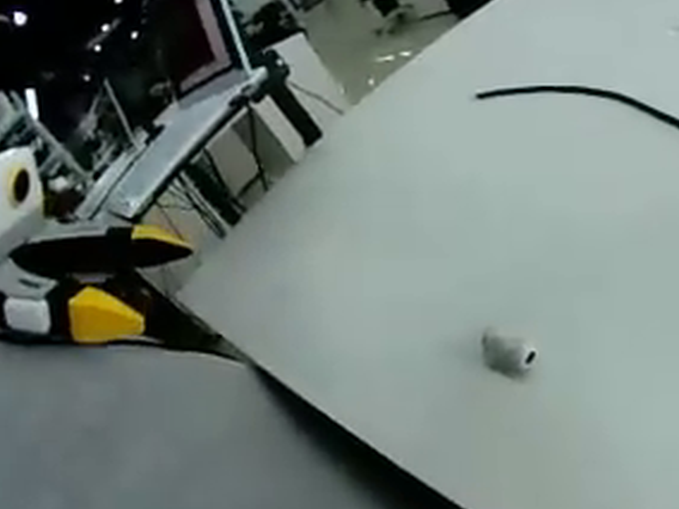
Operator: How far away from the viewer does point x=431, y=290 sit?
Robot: 373 millimetres
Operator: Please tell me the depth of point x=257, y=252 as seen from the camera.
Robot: 621 millimetres
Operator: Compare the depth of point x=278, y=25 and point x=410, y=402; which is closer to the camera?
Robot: point x=410, y=402
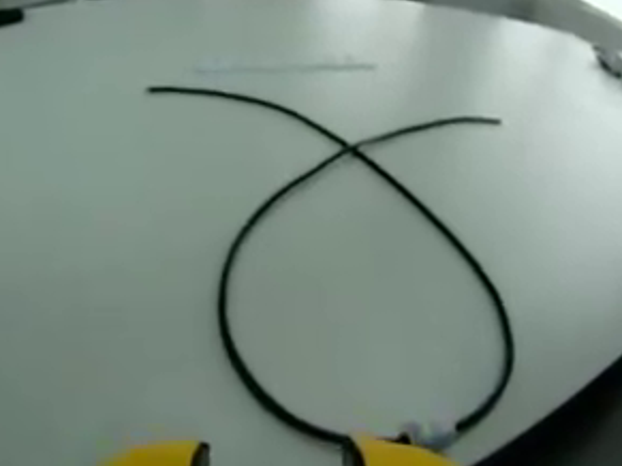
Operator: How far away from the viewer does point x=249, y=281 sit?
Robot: 327 millimetres
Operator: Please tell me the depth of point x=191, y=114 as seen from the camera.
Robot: 509 millimetres
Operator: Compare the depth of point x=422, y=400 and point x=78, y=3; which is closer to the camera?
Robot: point x=422, y=400
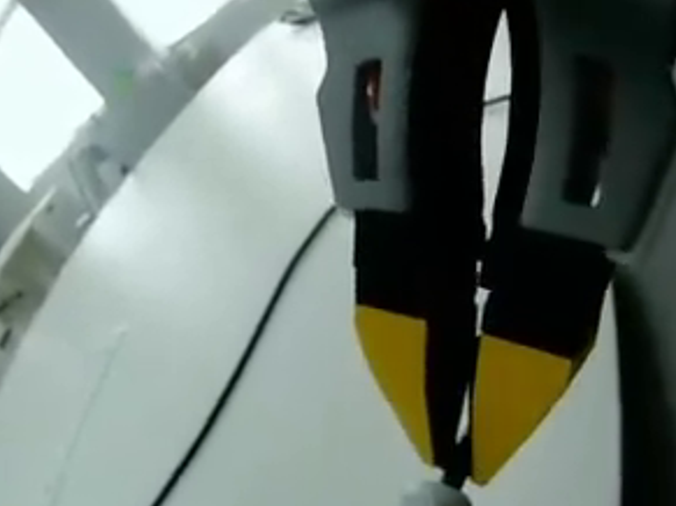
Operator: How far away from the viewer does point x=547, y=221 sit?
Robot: 77 millimetres
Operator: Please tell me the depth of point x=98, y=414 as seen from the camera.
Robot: 507 millimetres
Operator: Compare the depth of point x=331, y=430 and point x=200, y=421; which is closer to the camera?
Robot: point x=331, y=430
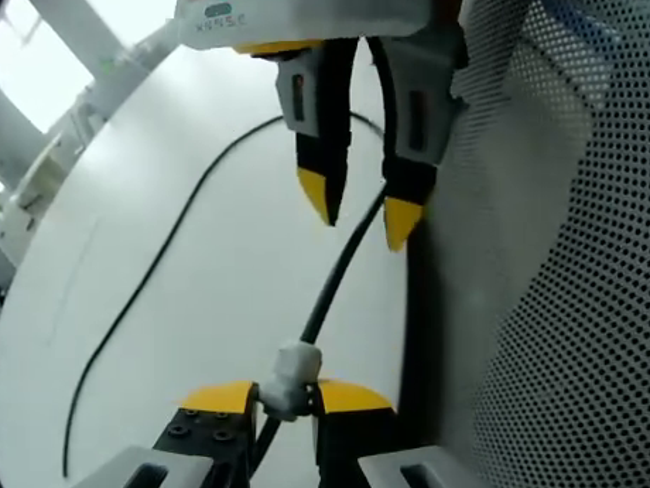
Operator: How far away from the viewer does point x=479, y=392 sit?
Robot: 168 millimetres
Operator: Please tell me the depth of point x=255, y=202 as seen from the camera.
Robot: 340 millimetres
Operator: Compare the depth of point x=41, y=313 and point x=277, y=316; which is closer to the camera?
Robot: point x=277, y=316
